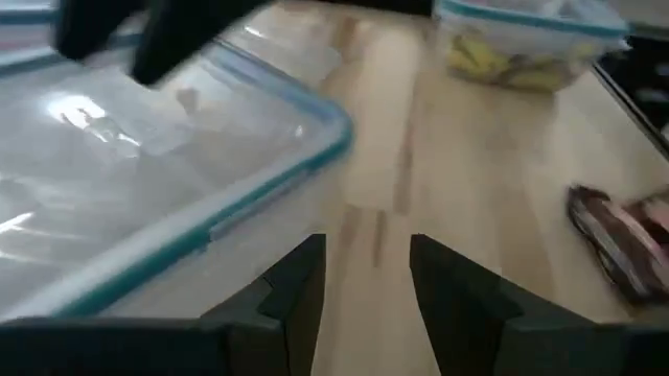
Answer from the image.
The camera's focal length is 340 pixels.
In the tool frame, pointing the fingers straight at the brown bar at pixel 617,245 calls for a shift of 15 centimetres to the right and 4 centimetres down.
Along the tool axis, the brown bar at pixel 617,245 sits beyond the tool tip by 8 centimetres.
